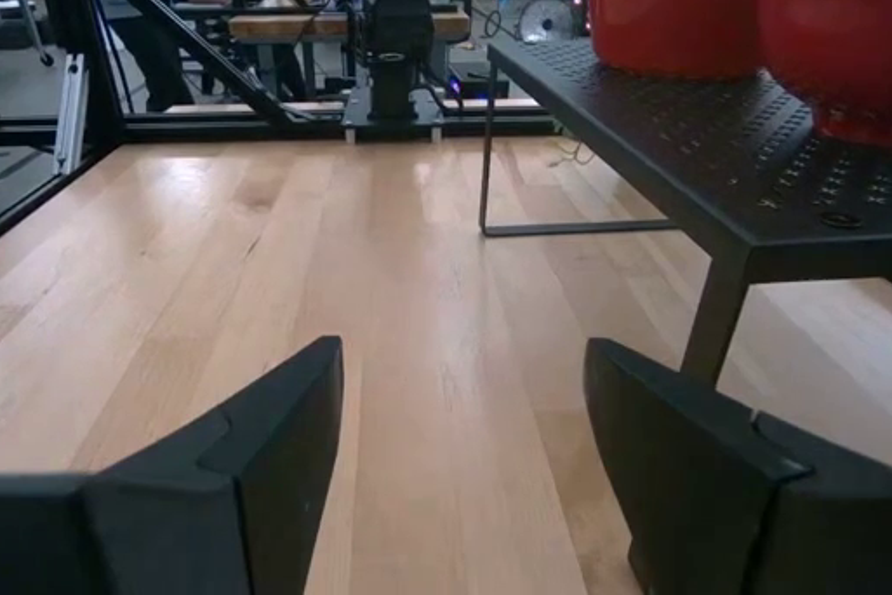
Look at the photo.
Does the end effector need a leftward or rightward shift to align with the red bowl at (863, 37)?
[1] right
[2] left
1
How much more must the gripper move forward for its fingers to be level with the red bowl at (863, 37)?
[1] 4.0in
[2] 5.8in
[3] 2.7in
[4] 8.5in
1
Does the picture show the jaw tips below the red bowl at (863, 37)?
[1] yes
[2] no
1
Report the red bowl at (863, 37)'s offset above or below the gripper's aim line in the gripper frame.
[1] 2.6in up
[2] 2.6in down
1
